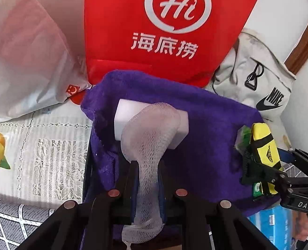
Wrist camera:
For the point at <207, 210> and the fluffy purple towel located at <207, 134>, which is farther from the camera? The fluffy purple towel located at <207, 134>.
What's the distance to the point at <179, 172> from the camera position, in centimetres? 18.0 cm.
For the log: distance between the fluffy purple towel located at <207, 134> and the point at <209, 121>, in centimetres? 2.9 cm.
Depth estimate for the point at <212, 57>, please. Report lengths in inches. 8.1 in.
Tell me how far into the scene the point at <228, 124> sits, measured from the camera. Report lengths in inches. 10.1 in.
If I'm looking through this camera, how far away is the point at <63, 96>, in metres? 0.183 m.
